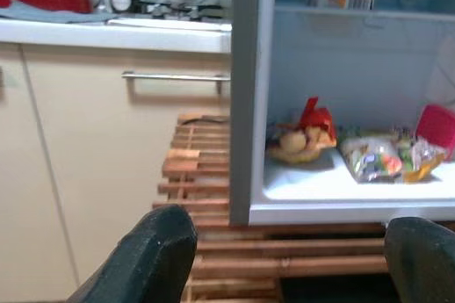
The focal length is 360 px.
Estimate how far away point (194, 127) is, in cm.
67.7
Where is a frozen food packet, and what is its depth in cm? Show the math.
Location: (371, 159)
Edges: (346, 160), (399, 158)
Size in the image = sqrt((399 - 346)^2 + (160 - 158)^2) = 53 px
True size ≈ 6.6 cm
Depth = focal length * true size / size in the image = 360 * 6.6 / 53 = 44.8 cm
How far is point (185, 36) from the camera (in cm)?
67.1
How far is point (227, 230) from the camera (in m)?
0.409
